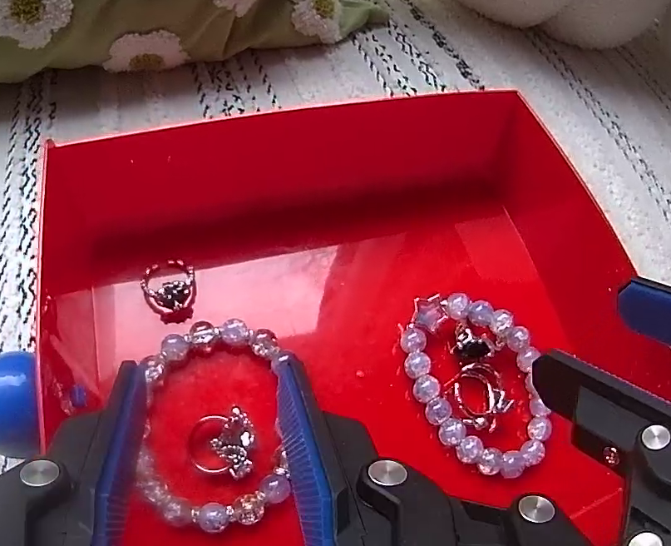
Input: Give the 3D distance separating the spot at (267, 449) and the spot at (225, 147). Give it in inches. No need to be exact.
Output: roughly 4 in
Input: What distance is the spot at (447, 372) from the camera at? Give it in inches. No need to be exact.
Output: roughly 8 in
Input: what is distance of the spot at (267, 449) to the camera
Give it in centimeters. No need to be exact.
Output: roughly 17 cm
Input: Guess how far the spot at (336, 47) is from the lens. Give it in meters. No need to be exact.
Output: roughly 0.30 m
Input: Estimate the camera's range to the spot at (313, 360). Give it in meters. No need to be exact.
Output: roughly 0.19 m
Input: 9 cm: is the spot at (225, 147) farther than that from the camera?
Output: yes
